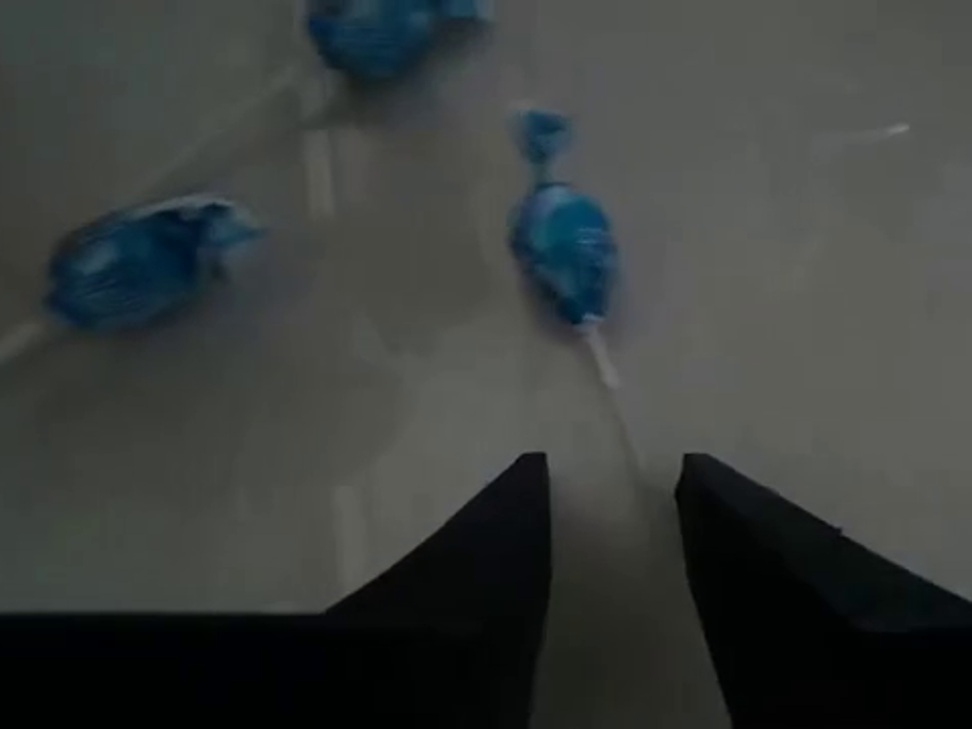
<question>How far to go forward till I'm level with the blue lollipop? (in cm) Format: JSON</question>
<answer>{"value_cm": 1.3}</answer>
<question>in gripper frame, up/down to the blue lollipop? (in cm) Format: JSON Count up as positive.</question>
<answer>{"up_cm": 3.7}</answer>
<question>What side-to-side motion aligns the claw with the blue lollipop? (in cm) Format: JSON Use signs: + is right.</question>
<answer>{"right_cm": -1.0}</answer>
